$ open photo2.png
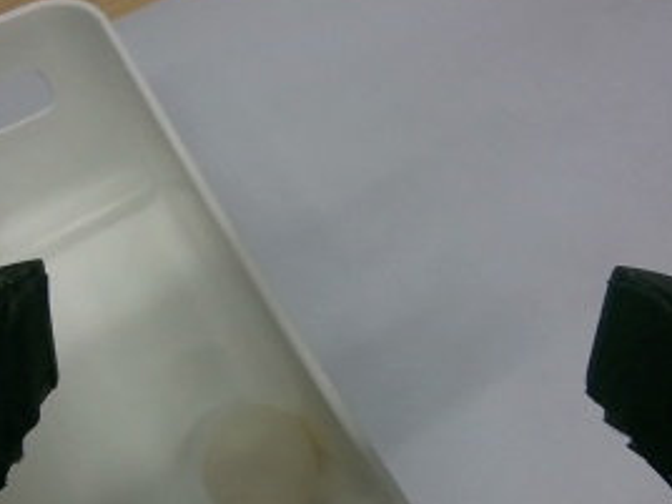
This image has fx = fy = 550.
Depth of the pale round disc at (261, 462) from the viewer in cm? Around 20.5 centimeters.
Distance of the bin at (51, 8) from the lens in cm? Depth: 18.0 centimeters.
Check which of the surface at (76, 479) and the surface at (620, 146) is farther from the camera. The farther one is the surface at (620, 146).
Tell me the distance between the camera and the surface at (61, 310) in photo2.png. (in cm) 22.8 centimeters from the camera.
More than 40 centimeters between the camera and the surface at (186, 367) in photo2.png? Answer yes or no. no
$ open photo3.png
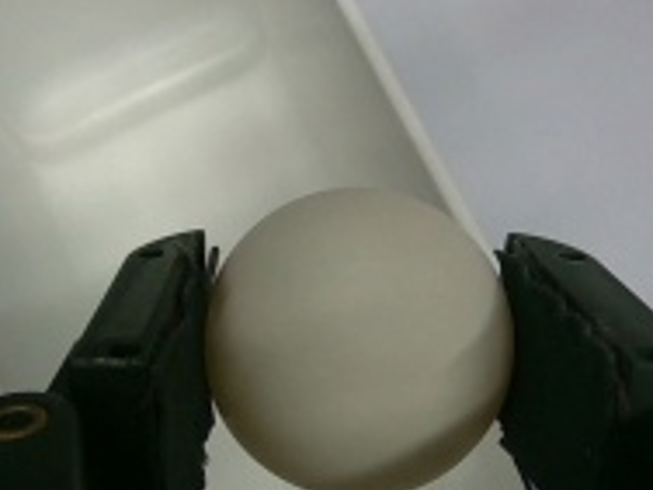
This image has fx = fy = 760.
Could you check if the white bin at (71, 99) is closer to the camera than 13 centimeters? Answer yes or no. no
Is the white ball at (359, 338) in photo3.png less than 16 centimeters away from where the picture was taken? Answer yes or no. yes
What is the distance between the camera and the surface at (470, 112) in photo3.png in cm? The surface at (470, 112) in photo3.png sits about 24.9 centimeters away.
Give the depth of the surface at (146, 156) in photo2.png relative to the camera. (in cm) Close to 24.5 centimeters.
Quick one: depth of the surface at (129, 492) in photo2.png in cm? It's roughly 20.0 centimeters from the lens.
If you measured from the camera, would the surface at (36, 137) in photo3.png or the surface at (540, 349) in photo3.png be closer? I'd say the surface at (540, 349) in photo3.png.
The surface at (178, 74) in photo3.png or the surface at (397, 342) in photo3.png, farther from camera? the surface at (178, 74) in photo3.png
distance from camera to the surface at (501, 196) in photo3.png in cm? I'd estimate 24.1 centimeters.
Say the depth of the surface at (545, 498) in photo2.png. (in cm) About 20.9 centimeters.
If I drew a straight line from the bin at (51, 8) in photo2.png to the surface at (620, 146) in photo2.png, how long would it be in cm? Approximately 25.8 centimeters.
